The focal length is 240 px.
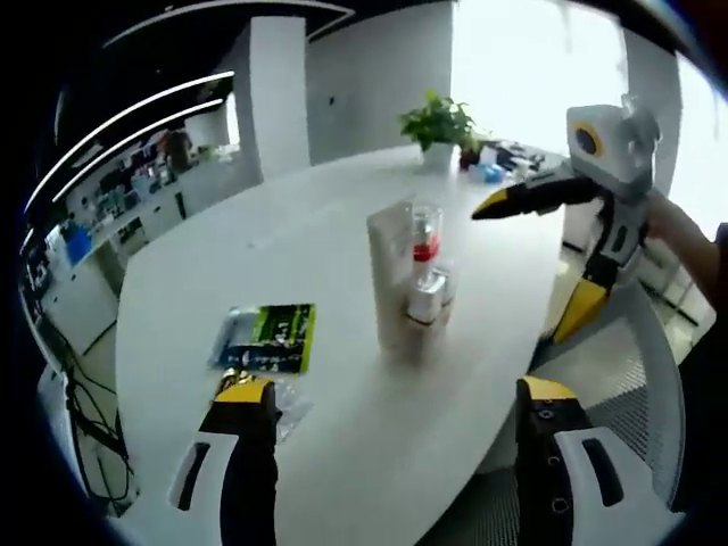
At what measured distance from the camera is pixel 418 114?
88.4 cm

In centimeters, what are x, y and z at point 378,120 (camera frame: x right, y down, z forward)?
(-9.6, -181.1, 230.2)

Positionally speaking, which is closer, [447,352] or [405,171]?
[447,352]

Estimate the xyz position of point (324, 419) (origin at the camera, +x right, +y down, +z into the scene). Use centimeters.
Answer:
(-6.6, 14.9, 22.2)

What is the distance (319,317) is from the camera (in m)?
0.336

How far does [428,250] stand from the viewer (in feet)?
0.769

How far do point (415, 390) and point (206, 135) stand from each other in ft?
15.505

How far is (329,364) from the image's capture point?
277mm

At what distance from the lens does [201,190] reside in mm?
1119

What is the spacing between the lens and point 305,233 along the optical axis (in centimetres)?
53.4

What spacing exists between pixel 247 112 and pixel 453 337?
2716 millimetres

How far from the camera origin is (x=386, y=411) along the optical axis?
231 millimetres

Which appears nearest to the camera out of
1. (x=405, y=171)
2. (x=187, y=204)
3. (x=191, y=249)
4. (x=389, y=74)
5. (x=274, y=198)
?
(x=191, y=249)

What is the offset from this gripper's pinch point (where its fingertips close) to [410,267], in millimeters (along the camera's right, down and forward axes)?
(24, -61, 91)

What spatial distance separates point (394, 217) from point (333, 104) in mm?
3058

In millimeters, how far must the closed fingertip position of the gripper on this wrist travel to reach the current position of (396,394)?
144

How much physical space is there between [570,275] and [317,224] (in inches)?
70.07

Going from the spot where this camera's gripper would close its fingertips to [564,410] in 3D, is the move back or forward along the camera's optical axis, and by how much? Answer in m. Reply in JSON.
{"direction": "back", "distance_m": 0.060}

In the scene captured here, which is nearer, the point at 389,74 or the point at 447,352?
the point at 447,352

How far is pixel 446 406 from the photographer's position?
9.08 inches

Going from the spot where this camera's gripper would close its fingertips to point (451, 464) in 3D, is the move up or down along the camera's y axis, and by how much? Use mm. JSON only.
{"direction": "down", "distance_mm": 131}

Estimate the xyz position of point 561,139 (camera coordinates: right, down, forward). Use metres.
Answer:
(1.534, -1.234, 1.427)

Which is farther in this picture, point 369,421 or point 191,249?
point 191,249

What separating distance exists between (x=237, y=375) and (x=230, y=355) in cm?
3.9

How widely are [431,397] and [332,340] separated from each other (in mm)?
145

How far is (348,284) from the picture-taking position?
0.391m

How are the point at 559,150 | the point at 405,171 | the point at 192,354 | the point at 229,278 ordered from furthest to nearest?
the point at 559,150, the point at 405,171, the point at 229,278, the point at 192,354
